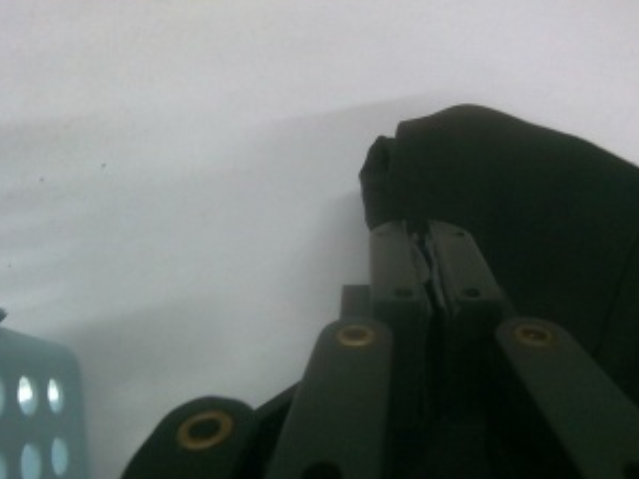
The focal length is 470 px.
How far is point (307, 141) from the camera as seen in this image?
187 millimetres

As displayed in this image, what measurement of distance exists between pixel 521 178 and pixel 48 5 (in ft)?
0.640

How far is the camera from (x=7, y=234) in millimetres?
165

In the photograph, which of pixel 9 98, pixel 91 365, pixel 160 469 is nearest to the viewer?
pixel 160 469

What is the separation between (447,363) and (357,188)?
0.366 feet

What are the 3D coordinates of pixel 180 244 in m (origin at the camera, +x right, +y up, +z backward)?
(-0.048, -0.002, -0.169)

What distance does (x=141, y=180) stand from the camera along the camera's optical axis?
0.175 meters

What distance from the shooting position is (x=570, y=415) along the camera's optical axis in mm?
54

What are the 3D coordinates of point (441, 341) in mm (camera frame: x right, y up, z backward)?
(22, -18, -81)

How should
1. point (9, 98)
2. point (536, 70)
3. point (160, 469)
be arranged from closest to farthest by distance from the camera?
point (160, 469)
point (9, 98)
point (536, 70)

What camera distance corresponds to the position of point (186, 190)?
0.175 metres

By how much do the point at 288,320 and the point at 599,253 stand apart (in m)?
0.120

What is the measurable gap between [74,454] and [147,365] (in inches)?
1.18

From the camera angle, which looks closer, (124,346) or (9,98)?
(124,346)

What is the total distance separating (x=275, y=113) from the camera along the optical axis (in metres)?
0.189

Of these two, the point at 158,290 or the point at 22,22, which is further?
the point at 22,22

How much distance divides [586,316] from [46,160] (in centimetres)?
20.3

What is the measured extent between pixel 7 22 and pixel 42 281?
0.103m

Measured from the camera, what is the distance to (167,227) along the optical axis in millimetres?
171

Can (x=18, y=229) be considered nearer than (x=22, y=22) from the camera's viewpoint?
Yes

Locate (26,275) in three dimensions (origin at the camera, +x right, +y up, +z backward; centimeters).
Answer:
(-9.4, -1.1, -16.1)

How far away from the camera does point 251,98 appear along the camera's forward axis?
0.189 m

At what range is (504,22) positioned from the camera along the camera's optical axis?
0.216 metres
